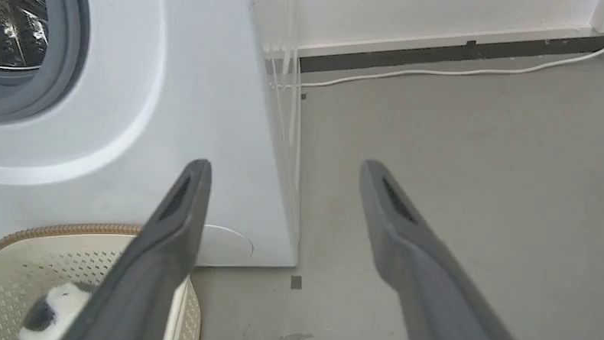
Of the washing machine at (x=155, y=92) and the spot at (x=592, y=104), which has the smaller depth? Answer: washing machine at (x=155, y=92)
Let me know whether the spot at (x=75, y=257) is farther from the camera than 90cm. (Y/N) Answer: N.
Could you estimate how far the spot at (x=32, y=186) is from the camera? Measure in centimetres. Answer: 41.5
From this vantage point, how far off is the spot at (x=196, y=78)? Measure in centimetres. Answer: 32.6
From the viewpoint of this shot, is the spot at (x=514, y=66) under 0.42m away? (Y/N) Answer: N.
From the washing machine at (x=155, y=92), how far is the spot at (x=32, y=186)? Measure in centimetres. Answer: 21.4
